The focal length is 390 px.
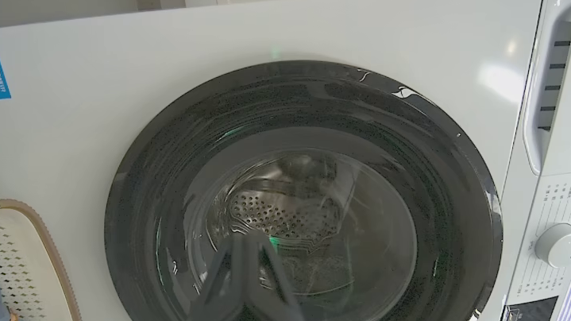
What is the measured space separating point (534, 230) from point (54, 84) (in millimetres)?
549

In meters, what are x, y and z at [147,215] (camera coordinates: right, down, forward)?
(-0.157, 0.063, 0.435)

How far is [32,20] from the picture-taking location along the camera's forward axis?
1.958 feet

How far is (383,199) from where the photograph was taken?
0.452 m

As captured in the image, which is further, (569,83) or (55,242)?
(55,242)

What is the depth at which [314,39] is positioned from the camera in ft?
1.221

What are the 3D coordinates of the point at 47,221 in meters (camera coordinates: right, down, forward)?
(-0.299, 0.076, 0.468)

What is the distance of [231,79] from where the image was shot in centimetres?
37.0

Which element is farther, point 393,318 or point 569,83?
point 393,318

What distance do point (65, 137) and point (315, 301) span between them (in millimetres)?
376

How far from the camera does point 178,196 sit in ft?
1.440

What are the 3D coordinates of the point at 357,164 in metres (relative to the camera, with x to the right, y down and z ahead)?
(0.075, 0.004, 0.425)

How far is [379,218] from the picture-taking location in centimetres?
47.4

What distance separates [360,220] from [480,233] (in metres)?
0.128

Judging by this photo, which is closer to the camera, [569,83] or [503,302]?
[569,83]

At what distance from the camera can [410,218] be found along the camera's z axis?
1.476ft

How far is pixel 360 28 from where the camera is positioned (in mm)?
366

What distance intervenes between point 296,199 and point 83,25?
0.298 metres

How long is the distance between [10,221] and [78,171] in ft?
0.333

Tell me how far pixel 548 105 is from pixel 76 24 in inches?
18.03

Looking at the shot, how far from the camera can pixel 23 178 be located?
0.443 metres
